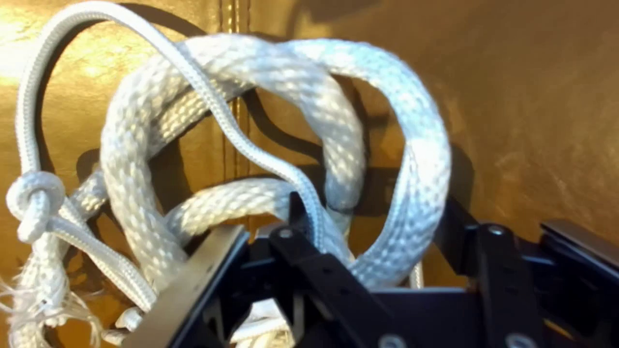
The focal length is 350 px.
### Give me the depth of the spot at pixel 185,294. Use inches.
That's 3.6 in.

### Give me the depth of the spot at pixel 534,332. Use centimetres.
Estimated at 7.1 cm.

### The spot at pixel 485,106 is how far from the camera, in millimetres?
Around 156 mm.

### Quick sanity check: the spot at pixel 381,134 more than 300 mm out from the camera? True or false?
false

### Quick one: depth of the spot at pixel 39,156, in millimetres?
Close to 169 mm.

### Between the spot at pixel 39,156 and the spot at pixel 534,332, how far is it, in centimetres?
approx 20.4 cm

